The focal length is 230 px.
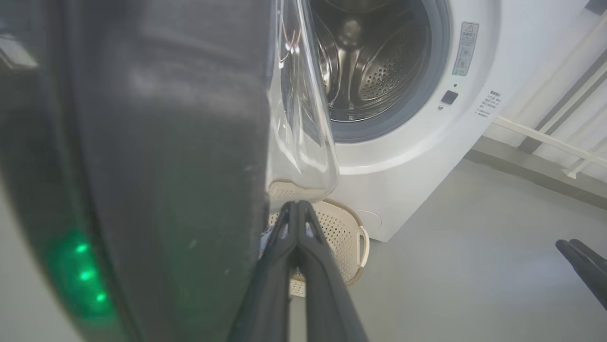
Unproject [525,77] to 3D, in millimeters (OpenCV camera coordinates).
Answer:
(351, -143, 355)

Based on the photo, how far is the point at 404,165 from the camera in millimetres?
505

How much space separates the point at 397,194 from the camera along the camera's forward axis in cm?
56.0

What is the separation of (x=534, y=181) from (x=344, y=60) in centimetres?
136.7

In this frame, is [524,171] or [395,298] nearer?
[395,298]

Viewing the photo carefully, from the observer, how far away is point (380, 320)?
541 mm

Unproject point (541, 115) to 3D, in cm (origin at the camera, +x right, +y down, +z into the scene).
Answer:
(124.4, -27.3, 117.2)

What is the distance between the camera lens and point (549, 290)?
0.725 meters

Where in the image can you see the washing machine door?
(142, 166)

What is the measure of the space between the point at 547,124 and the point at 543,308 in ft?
3.277

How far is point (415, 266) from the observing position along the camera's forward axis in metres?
0.672

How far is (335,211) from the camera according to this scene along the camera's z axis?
0.610 metres

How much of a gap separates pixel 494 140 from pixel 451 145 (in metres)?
1.282

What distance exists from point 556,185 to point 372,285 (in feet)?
4.546

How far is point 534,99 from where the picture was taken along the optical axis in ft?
3.714

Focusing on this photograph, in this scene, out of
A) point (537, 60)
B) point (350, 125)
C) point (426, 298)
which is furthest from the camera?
point (426, 298)

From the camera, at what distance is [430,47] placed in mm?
369

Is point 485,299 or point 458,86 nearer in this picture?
point 458,86
